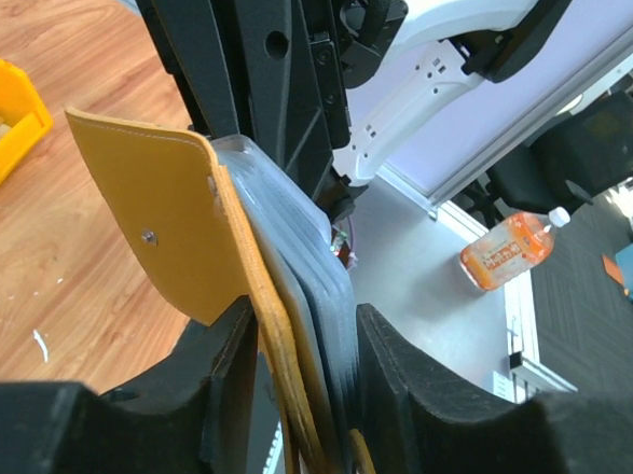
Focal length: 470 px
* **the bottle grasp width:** 3.6 inches
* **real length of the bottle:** 7.9 inches
